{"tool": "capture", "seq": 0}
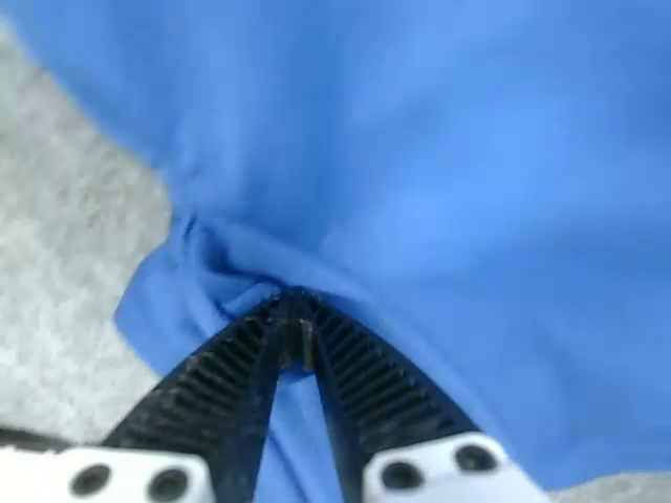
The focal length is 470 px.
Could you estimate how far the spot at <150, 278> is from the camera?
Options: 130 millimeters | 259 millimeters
130 millimeters
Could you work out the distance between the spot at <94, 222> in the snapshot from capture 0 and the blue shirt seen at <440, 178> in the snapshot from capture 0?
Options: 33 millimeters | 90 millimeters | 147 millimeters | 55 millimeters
90 millimeters
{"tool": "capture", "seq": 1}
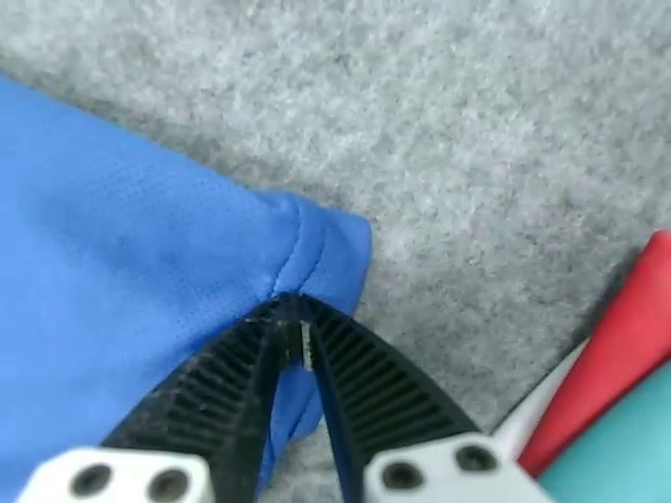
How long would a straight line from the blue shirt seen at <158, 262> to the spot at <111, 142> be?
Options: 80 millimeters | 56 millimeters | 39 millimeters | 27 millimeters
27 millimeters
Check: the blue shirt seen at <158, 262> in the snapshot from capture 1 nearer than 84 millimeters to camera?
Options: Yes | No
No
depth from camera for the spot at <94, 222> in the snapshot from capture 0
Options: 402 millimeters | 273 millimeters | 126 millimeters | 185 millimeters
126 millimeters
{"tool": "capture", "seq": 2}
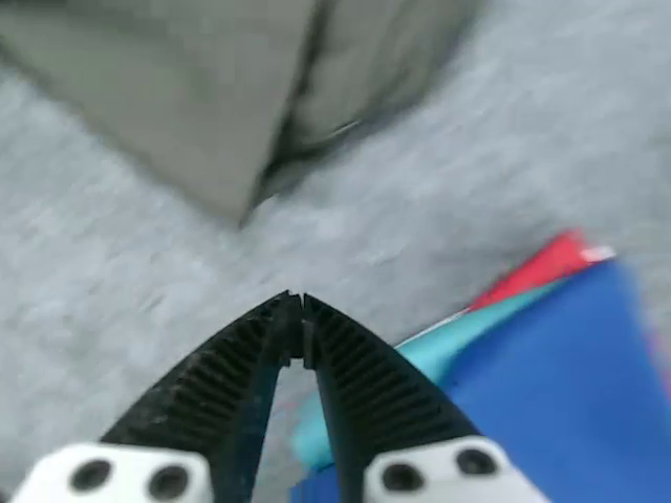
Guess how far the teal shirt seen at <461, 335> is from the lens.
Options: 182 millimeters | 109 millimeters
182 millimeters
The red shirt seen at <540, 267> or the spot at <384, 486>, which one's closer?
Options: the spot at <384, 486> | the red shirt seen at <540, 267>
the spot at <384, 486>
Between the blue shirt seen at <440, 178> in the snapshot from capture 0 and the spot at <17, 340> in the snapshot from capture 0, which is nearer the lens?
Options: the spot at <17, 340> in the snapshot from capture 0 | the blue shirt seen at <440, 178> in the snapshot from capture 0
the blue shirt seen at <440, 178> in the snapshot from capture 0
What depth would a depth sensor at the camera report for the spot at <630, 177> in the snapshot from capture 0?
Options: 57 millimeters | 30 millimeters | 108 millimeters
108 millimeters
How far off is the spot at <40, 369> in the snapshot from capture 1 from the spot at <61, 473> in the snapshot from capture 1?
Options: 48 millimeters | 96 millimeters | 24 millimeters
48 millimeters
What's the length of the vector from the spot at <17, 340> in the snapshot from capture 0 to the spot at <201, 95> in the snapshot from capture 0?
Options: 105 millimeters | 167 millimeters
105 millimeters
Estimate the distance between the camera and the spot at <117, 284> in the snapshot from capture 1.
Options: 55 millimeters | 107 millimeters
107 millimeters
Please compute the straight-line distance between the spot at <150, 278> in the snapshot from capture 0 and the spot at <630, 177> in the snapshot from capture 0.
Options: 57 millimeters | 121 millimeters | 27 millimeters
121 millimeters
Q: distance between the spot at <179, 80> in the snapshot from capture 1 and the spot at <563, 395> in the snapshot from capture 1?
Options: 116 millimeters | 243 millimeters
116 millimeters
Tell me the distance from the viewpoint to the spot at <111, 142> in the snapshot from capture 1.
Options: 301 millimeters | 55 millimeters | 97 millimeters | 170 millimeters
97 millimeters
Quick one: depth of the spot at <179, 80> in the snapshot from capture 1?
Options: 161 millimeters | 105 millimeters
105 millimeters
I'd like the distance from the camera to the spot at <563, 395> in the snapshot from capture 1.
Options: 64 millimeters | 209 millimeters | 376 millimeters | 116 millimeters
116 millimeters
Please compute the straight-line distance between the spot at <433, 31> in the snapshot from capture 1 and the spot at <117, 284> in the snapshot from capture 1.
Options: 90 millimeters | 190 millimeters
90 millimeters
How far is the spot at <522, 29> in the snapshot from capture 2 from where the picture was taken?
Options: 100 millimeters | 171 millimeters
171 millimeters
